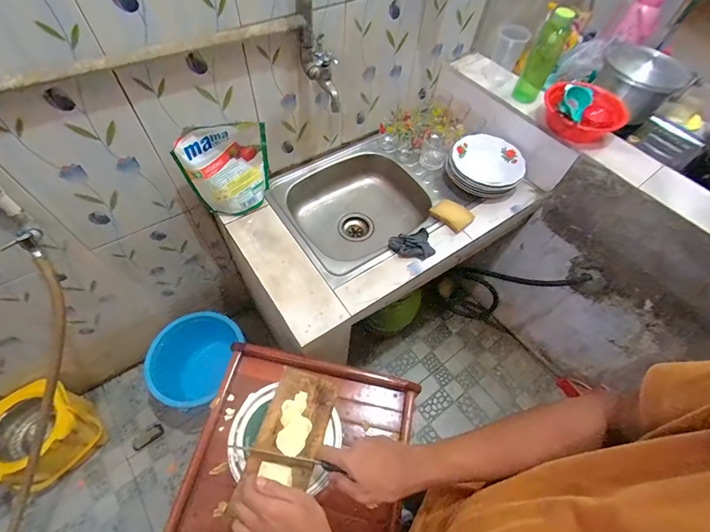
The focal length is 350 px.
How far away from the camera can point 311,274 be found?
84.9 centimetres

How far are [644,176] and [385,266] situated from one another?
810mm

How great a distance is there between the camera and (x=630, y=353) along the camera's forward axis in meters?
1.11

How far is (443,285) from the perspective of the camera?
1539mm

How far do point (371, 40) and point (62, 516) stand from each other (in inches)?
66.49

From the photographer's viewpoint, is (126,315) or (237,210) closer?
(237,210)

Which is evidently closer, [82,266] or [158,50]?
[158,50]

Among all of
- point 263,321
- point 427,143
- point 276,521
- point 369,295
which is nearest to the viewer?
point 276,521

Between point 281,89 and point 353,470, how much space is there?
793mm

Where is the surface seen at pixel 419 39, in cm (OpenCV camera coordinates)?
(17.3, -61.3, 94.0)

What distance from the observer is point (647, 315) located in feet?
3.27

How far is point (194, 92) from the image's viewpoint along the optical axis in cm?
71.1

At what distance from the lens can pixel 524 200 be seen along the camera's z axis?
3.337 feet

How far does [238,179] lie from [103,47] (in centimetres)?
34.5

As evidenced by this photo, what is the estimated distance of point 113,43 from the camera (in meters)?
0.58

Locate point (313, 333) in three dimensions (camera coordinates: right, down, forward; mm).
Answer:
(-93, 151, 774)

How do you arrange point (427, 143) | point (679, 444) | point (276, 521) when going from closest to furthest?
1. point (679, 444)
2. point (276, 521)
3. point (427, 143)

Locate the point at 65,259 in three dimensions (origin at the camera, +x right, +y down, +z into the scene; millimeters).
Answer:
(-688, -15, 827)

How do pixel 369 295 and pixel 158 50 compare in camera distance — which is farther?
pixel 369 295

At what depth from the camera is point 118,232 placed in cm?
85.7

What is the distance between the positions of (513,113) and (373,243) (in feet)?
1.79

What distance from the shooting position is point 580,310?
1143 millimetres

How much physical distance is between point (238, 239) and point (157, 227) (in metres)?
0.23
